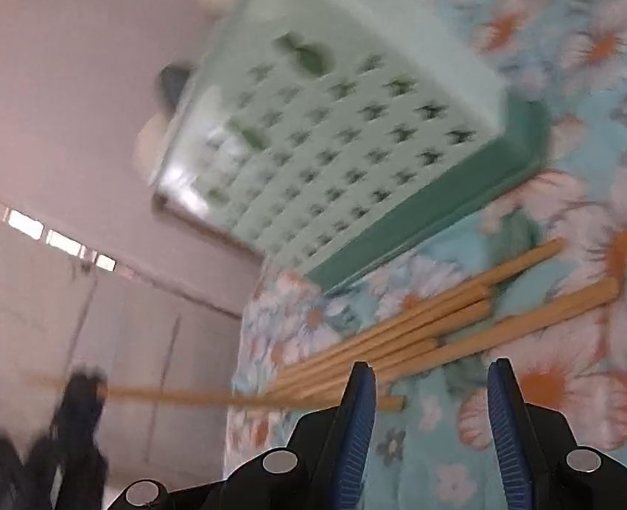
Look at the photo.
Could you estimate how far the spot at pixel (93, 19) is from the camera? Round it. 6 feet.
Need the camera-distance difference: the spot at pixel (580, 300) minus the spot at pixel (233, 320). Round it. -6 feet.
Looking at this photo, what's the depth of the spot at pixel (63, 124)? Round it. 5 feet.
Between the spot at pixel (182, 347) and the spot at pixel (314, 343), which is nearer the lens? The spot at pixel (314, 343).
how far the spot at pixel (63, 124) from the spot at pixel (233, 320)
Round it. 4 feet.
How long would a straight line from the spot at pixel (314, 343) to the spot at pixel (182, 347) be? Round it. 5 feet.
